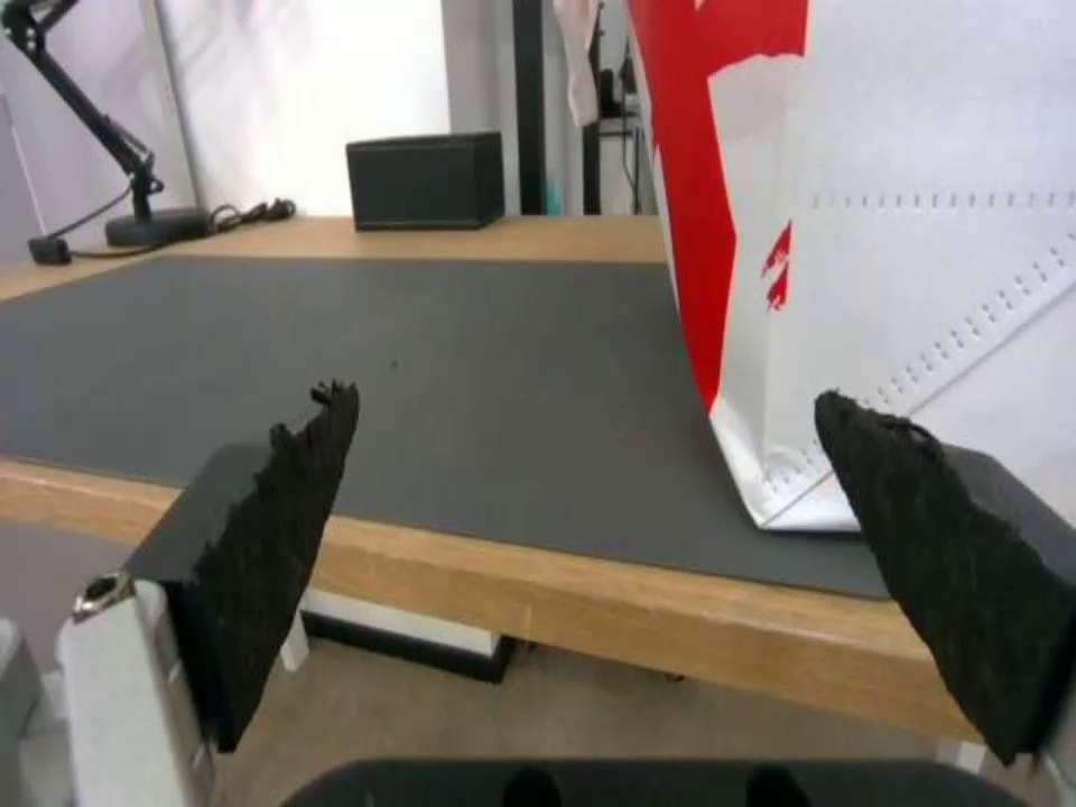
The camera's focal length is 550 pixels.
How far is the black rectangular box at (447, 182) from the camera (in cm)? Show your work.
True span ≈ 22.4 cm
Opposite edges: (351, 188), (502, 179)
Span in pixels = sqrt((502 - 351)^2 + (188 - 179)^2) = 151 px
Distance = focal length * true span / span in pixels = 550 * 22.4 / 151 = 81.6 cm
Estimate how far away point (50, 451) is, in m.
0.331
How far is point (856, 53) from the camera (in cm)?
18.4
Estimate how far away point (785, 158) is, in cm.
19.8
